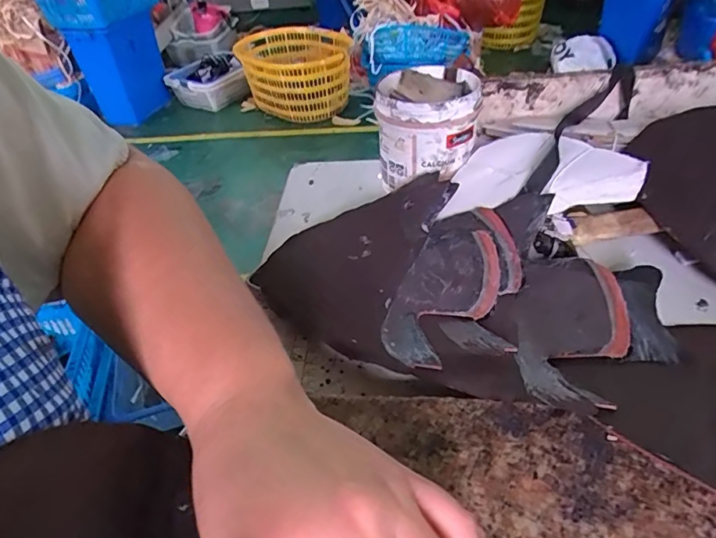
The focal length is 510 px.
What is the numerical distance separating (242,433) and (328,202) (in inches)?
13.46

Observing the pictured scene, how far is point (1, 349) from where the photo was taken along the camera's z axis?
0.173 metres

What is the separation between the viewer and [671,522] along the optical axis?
22.6cm

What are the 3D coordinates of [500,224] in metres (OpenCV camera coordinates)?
(0.110, -0.035, 0.394)

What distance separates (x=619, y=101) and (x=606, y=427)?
0.365m

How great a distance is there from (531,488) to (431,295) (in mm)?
145

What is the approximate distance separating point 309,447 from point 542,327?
8.00 inches

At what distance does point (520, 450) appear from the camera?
10.17 inches

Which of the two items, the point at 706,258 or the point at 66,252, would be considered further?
the point at 706,258

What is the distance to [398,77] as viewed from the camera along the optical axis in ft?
1.560

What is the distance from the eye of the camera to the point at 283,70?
2.263 m

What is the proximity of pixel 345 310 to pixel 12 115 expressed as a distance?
0.216 metres

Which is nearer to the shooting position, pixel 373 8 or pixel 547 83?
pixel 547 83

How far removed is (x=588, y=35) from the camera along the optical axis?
2.127 meters

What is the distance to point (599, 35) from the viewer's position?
6.444ft

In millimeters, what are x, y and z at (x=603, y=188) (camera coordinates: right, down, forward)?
(194, -63, 402)

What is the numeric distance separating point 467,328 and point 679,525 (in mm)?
150

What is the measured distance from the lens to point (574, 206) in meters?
0.416

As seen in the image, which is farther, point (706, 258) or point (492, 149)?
point (492, 149)

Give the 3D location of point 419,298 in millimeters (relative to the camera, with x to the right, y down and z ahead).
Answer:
(43, 20, 355)

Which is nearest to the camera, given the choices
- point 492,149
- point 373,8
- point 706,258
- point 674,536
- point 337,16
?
point 674,536

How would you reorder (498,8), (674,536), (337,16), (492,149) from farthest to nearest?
(337,16)
(498,8)
(492,149)
(674,536)

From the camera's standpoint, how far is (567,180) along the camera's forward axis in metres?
0.408
